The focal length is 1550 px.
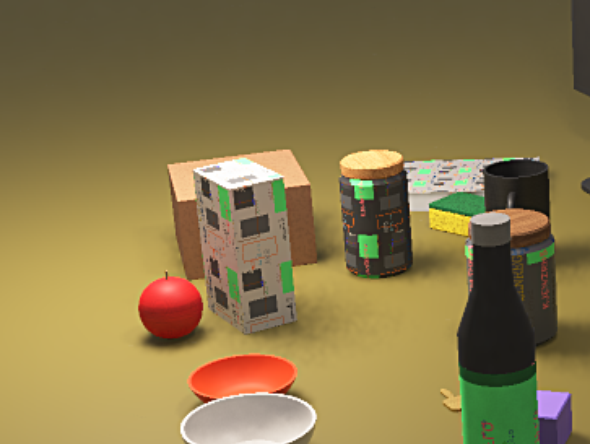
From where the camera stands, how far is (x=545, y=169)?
171.1 centimetres

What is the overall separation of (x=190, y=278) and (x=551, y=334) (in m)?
0.461

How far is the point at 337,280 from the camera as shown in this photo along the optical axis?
5.745 ft

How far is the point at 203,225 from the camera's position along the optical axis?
1.655 meters

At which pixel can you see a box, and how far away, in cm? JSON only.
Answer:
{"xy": [246, 244], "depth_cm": 159.3}

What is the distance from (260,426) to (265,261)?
0.272m

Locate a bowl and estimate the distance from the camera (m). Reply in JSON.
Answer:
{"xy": [249, 431], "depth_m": 1.376}

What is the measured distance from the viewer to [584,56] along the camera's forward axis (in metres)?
2.103

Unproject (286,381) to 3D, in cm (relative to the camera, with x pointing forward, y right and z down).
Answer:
(145.8, -0.8, 15.0)

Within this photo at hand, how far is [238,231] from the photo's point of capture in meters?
1.585

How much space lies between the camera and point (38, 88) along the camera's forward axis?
286.7cm

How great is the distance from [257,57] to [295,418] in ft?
5.445

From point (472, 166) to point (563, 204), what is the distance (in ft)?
0.502

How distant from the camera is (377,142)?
229.5 centimetres

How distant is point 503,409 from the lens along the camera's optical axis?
3.933 ft

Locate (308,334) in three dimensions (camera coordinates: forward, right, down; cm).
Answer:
(160.6, 1.4, 11.6)
